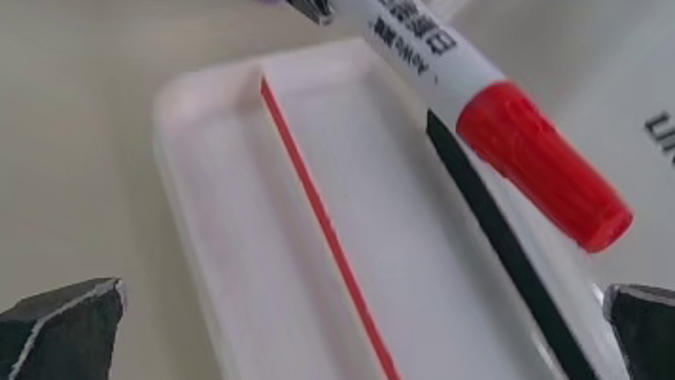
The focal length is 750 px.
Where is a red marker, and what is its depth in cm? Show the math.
Position in the image: (460, 86)
Opposite edges: (422, 99), (471, 47)
Span in pixels = √((471 − 422)² + (99 − 47)²) = 71 px
True span ≈ 1.5 cm
Depth = focal length × true span / span in pixels = 750 × 1.5 / 71 = 15.8 cm
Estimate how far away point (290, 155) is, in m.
0.233
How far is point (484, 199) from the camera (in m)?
0.216
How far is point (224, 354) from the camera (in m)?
0.199
